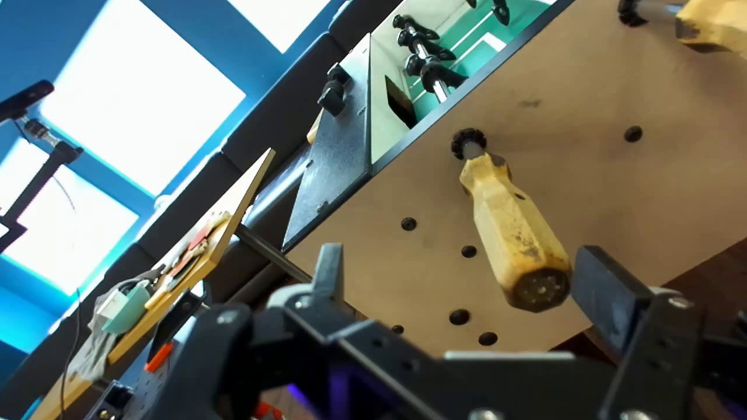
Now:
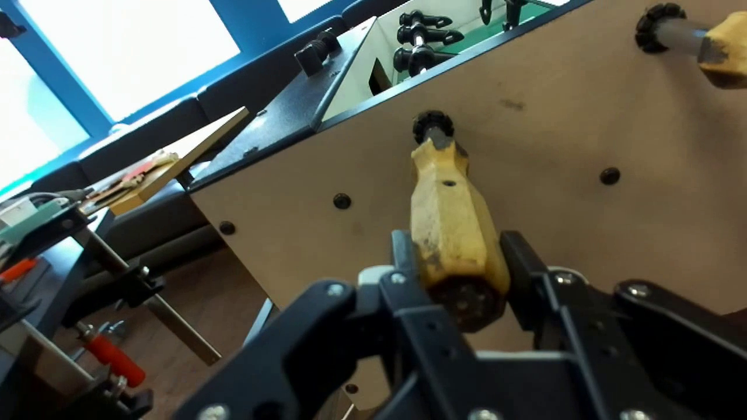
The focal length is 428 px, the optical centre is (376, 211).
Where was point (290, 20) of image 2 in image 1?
[282, 50]
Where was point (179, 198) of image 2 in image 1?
[236, 246]
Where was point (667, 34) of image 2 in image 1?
[645, 10]
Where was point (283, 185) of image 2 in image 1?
[358, 226]
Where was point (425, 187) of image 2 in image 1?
[482, 205]
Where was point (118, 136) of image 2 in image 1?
[164, 209]
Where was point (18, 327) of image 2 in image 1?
hidden
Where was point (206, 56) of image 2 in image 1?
[218, 111]
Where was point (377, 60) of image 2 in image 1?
[386, 78]
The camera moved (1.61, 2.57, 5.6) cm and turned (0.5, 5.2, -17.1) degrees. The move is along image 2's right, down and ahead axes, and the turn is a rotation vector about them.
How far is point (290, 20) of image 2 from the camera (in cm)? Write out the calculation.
In image 1: (282, 50)
Lens distortion: small
Without the rotation = (282, 50) rotated by (-0.5, -5.2, 17.1) degrees = (294, 25)
Shift in y = 25 - 20 = 5 px, too small to triangulate
Depth: about 382.9 cm
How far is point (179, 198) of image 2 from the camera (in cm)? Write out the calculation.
In image 1: (236, 246)
Lens distortion: small
Without the rotation = (236, 246) rotated by (-0.5, -5.2, 17.1) degrees = (187, 201)
Shift in x = 187 - 179 = 8 px, too small to triangulate
Depth: about 265.6 cm
